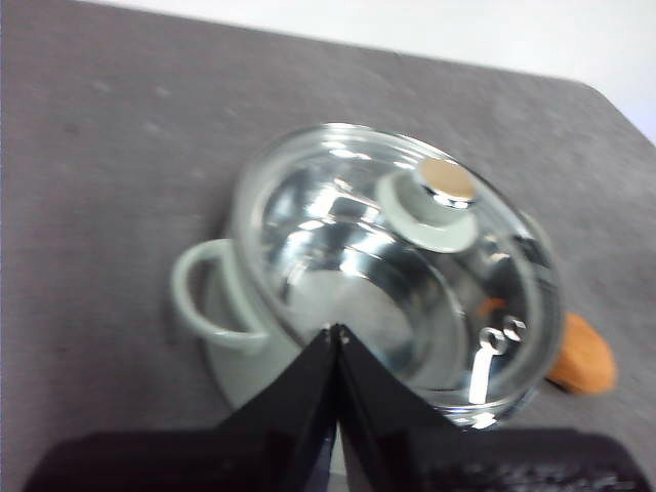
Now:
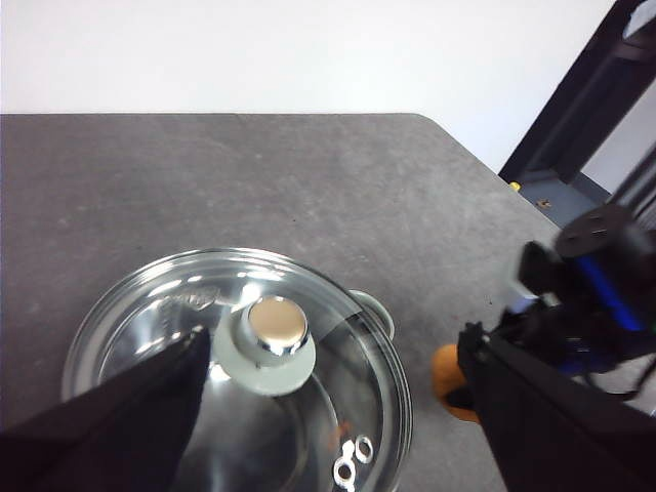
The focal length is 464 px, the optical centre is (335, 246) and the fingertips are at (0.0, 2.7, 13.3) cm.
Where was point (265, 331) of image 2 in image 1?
[434, 183]
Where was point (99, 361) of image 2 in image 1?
[269, 190]
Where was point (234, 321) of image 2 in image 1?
[400, 180]
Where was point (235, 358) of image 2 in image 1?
[396, 208]
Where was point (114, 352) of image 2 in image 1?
[274, 202]
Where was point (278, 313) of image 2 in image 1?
[448, 172]
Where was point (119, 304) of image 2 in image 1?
[294, 150]
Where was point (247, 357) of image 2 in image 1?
[408, 210]
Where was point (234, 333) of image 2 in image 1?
[399, 189]
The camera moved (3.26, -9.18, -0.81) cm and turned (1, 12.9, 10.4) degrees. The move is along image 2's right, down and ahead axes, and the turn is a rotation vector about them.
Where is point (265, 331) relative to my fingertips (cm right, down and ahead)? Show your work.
Same point in image 1: (434, 183)
Lens distortion: small
Corrected for the turn = (434, 183) rotated by (-1, -12.9, -10.4) degrees = (317, 185)
Disparity in y = 185 - 331 = -146 px
Pixels from centre = 185 - 246 = -61 px
Depth = (focal length × move down - pixels from centre × move ahead) / disparity = (464 × (-9.18) - (-61) × (-0.81)) / (-146) = (-4259.52 - 49.41) / (-146) = -4308.93 / (-146) = 29.5 cm
Right of the camera = (x - centre x) × depth / focal length = (265 - 335) × 29.5 / 464 = -4.5 cm
Down from the camera = (y - centre y) × depth / focal length = (331 - 246) × 29.5 / 464 = 5.4 cm
From the fingertips = (right, down, depth) - fingertips = (-4.5, 5.4, 29.5) - (0.0, 2.7, 13.3) = (-4.5, 2.7, 16.2) cm
Would the fingertips close on that exact spot? no
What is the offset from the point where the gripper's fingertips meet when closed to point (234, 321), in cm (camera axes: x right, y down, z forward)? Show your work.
Same point in image 1: (400, 180)
Lens distortion: small
Corrected for the turn = (400, 180) rotated by (-1, -12.9, -10.4) degrees = (283, 187)
Disparity in y = 187 - 321 = -134 px
Pixels from centre = 187 - 246 = -59 px
Depth = (focal length × move down - pixels from centre × move ahead) / disparity = (464 × (-9.18) - (-59) × (-0.81)) / (-134) = (-4259.52 - 47.79) / (-134) = -4307.31 / (-134) = 32.1 cm
Right of the camera = (x - centre x) × depth / focal length = (234 - 335) × 32.1 / 464 = -7.0 cm
Down from the camera = (y - centre y) × depth / focal length = (321 - 246) × 32.1 / 464 = 5.2 cm
From the fingertips = (right, down, depth) - fingertips = (-7.0, 5.2, 32.1) - (0.0, 2.7, 13.3) = (-7.0, 2.5, 18.8) cm
Would the fingertips close on that exact spot? no
